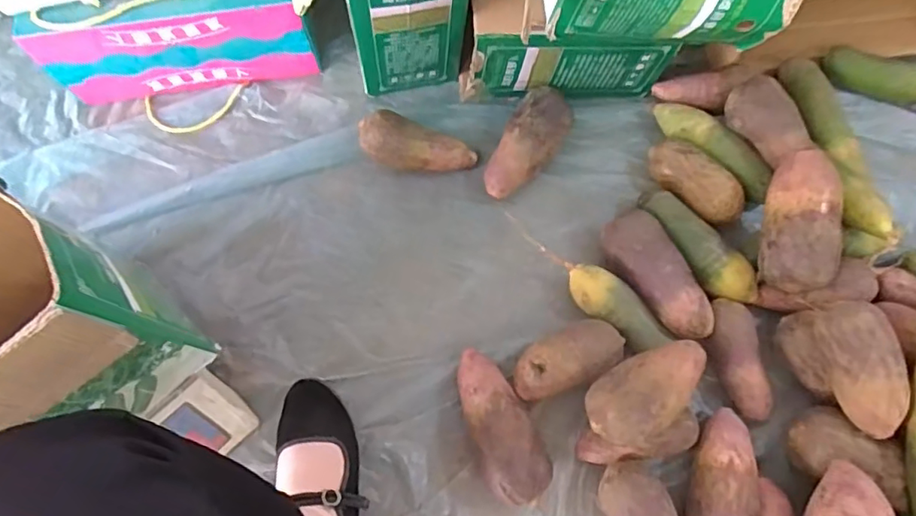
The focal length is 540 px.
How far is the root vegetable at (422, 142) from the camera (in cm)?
73.0
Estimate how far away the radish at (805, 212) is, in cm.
64.0
